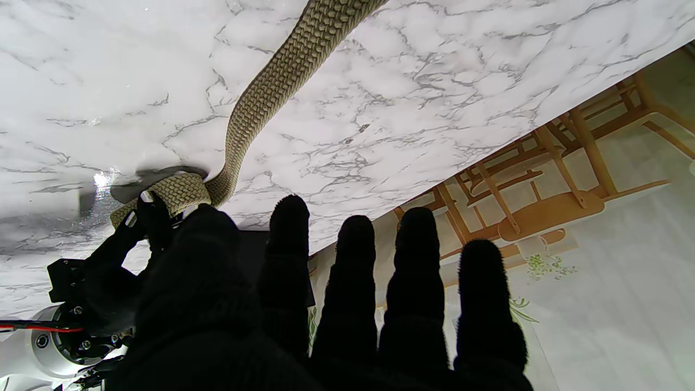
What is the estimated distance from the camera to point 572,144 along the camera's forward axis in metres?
0.574

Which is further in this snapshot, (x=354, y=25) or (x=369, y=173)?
(x=369, y=173)

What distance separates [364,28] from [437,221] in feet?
1.863

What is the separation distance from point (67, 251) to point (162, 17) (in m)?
0.388

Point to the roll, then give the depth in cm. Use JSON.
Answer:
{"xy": [176, 190], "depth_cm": 28.3}

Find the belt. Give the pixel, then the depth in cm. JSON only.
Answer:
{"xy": [271, 92], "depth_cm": 20.9}

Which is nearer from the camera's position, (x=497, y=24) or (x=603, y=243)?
(x=497, y=24)

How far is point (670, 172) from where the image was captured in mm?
485

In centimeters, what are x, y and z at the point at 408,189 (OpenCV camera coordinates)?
(12.1, -3.3, 53.3)

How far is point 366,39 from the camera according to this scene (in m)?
0.209

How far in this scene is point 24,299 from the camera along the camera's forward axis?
20.66 inches

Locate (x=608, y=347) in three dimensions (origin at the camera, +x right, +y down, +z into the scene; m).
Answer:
(0.438, 0.228, 0.477)

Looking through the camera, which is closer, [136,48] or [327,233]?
[136,48]

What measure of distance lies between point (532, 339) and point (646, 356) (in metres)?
0.153

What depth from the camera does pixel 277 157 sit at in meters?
0.320

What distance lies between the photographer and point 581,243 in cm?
53.2

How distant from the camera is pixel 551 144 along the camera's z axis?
0.591m

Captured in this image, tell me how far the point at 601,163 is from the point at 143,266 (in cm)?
85.7

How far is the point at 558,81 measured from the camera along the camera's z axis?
32.9 centimetres
